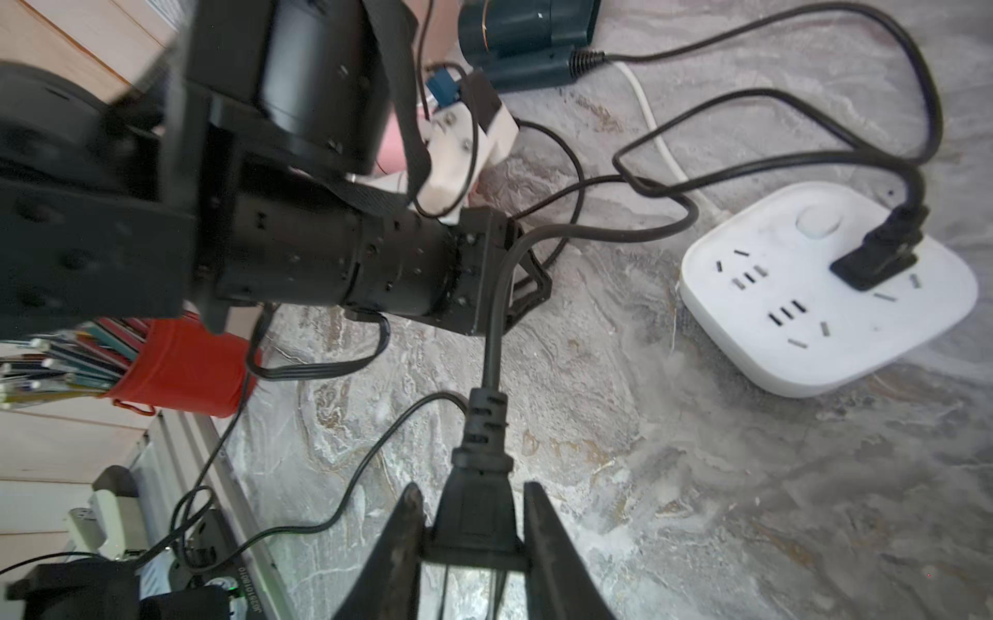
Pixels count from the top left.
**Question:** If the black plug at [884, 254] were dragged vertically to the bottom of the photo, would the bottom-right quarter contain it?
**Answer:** yes

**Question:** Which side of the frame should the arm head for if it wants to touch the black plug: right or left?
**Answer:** right

